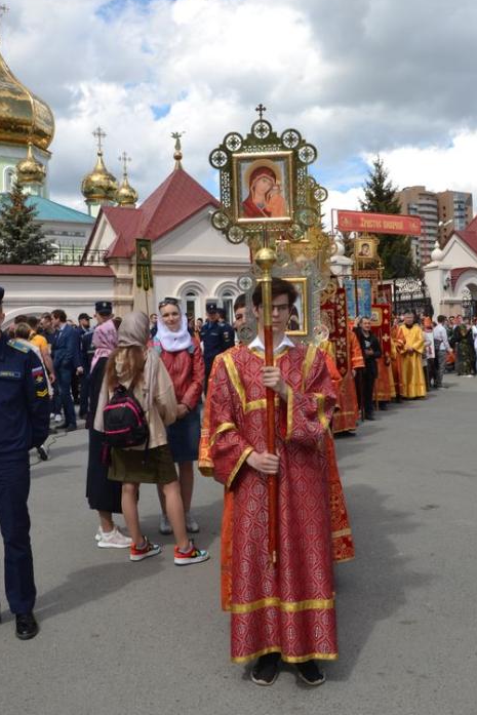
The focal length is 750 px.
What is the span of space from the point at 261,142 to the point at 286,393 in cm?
439

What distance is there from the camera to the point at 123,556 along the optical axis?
224 inches

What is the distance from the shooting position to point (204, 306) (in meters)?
30.1

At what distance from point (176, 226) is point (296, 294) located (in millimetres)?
26768

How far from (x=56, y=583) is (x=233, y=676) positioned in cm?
190

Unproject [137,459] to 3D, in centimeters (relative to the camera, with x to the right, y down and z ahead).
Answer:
(-70, 71, 530)

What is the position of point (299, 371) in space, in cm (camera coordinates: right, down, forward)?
(30, 7, 372)

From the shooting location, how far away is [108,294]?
91.4ft

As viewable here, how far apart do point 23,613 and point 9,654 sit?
28 centimetres

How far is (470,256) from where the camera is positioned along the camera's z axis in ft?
107

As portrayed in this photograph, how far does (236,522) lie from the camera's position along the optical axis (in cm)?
363

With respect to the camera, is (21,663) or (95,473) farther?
(95,473)

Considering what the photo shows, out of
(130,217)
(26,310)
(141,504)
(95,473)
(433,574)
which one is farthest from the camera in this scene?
(130,217)

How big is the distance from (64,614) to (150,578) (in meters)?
0.73

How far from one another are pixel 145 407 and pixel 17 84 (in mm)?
45065

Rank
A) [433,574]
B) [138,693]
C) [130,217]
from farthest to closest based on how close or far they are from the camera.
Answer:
[130,217], [433,574], [138,693]

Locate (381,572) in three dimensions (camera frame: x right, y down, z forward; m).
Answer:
(0.95, 1.43, 5.01)

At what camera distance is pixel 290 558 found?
353 centimetres

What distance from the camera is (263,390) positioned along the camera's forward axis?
3.67 m

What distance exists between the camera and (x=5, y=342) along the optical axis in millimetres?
4352

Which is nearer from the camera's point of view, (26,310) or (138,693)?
(138,693)

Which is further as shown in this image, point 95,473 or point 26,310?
point 26,310

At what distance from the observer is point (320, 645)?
3516 mm
